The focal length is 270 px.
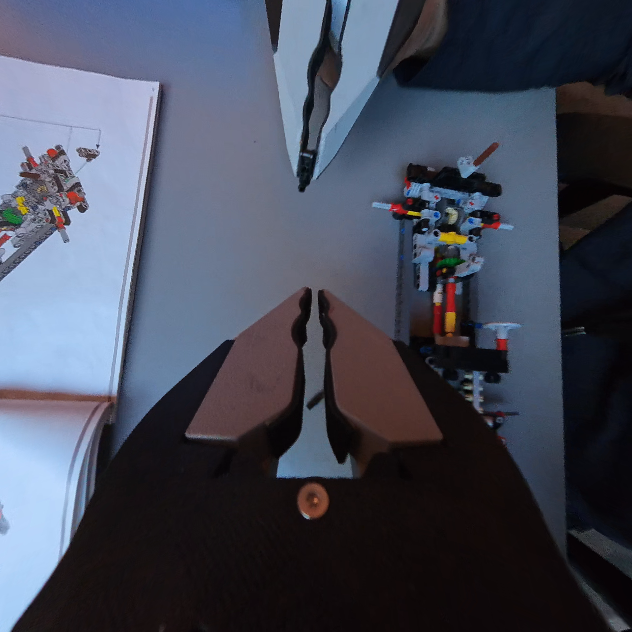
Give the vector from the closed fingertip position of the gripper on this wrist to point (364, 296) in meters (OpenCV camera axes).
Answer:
(0.043, -0.002, 0.079)

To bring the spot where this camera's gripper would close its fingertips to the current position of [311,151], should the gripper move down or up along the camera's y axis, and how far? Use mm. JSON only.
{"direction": "up", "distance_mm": 87}

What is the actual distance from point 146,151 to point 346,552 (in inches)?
10.93

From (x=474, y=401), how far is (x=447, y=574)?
18.4 centimetres

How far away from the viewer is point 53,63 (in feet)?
0.701

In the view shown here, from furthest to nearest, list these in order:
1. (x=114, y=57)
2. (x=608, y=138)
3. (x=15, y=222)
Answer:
(x=608, y=138)
(x=114, y=57)
(x=15, y=222)

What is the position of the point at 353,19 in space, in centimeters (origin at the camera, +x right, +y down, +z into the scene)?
(2.0, -16.2, 14.5)

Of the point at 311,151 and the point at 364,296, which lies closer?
the point at 311,151

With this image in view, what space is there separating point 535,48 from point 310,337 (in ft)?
1.105

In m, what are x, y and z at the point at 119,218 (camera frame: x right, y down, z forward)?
(-0.150, -0.075, 0.203)

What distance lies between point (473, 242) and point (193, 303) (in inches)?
9.27

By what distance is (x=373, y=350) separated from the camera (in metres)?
0.091

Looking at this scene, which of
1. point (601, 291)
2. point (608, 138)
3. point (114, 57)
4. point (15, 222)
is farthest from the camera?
point (608, 138)

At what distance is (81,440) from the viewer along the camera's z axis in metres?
0.165

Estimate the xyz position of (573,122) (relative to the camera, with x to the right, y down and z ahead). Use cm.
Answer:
(31.0, -23.2, 31.9)

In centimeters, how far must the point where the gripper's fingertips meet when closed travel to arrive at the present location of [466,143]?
24.6

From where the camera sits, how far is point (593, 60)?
0.263 m

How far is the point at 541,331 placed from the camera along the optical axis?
9.93 inches

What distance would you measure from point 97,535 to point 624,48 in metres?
0.501

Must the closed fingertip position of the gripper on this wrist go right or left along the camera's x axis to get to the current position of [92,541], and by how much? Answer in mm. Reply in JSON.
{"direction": "left", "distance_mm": 40}

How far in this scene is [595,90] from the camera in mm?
329

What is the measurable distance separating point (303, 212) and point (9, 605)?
323 mm

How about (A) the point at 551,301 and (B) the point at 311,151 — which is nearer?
(B) the point at 311,151

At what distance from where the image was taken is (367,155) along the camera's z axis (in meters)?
0.248

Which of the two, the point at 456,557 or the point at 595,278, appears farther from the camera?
the point at 595,278

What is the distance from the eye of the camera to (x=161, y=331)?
20.3 cm

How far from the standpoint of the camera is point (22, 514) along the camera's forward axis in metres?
0.161
